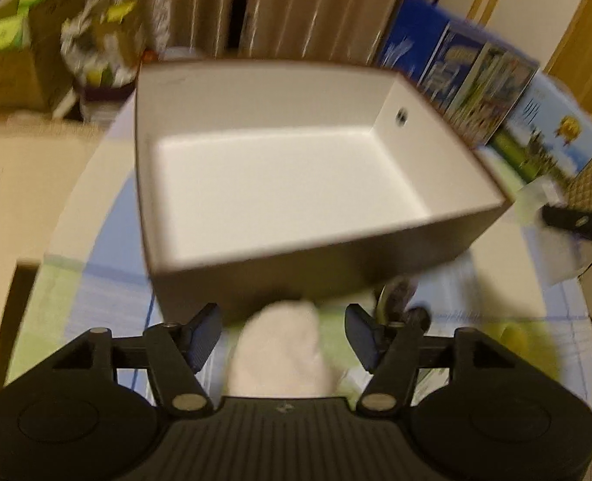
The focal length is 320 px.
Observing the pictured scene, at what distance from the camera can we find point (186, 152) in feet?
1.194

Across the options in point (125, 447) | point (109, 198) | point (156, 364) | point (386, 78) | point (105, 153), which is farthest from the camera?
point (386, 78)

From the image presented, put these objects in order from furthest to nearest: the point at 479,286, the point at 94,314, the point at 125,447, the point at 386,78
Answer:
1. the point at 386,78
2. the point at 479,286
3. the point at 94,314
4. the point at 125,447

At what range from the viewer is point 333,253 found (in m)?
0.206

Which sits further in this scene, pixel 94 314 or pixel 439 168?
pixel 439 168

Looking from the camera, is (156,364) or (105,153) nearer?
(156,364)

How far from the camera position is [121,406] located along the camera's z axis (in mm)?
53

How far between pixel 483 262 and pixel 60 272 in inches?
19.59

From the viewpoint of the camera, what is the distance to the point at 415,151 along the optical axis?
0.408 meters

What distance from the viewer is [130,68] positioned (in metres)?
0.797

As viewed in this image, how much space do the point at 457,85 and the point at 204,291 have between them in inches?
17.53

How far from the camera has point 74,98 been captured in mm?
838

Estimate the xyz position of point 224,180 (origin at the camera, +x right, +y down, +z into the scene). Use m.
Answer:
(-0.081, -0.067, 0.354)

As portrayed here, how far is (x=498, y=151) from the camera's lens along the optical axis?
0.571 metres

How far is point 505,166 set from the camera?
1.841 feet

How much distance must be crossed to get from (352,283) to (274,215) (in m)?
0.114

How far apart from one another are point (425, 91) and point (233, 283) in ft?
1.247

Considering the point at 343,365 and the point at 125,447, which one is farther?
the point at 343,365

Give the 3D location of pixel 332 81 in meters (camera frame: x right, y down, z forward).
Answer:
(0.048, -0.203, 0.377)

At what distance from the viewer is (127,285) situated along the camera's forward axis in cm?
26.2

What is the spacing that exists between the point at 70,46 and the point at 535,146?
1208 mm

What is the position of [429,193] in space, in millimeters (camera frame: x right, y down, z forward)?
(177, -62, 401)

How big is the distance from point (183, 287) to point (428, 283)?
0.274 m
